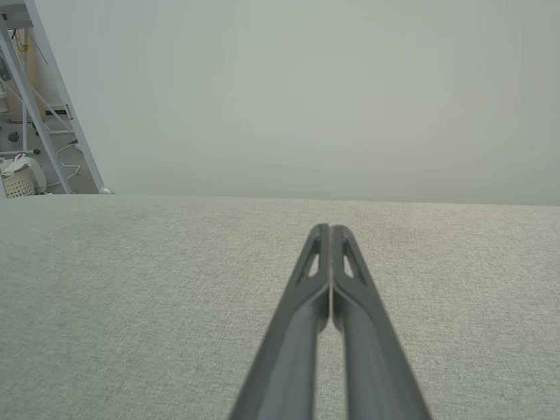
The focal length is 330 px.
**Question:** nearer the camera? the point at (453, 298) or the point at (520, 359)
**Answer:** point at (520, 359)

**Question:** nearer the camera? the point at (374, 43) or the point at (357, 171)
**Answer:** point at (374, 43)

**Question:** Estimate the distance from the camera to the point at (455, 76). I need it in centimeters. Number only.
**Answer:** 47.1

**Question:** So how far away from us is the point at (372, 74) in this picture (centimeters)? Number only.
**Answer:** 50.2

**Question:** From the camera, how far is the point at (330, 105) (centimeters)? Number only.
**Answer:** 54.3

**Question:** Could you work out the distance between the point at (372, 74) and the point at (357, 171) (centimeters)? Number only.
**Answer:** 16.5

